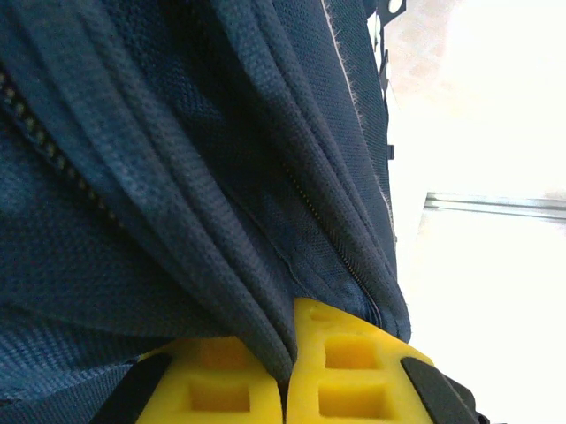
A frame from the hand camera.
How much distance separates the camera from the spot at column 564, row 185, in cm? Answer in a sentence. The spot at column 564, row 185 sits 59.9cm from the camera.
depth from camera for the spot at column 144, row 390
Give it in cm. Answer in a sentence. The estimated depth of the spot at column 144, row 390 from the camera is 5.3cm.
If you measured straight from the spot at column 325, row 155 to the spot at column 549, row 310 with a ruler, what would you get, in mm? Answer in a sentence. The segment joining the spot at column 325, row 155 and the spot at column 549, row 310 has a length of 734mm.
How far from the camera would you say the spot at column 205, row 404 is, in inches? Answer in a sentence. Seen from the camera, the spot at column 205, row 404 lies at a depth of 2.3in.
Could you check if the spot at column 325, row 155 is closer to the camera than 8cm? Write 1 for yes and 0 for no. 1
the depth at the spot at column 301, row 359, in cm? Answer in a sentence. From the viewpoint of this photo, the spot at column 301, row 359 is 6.1cm away.
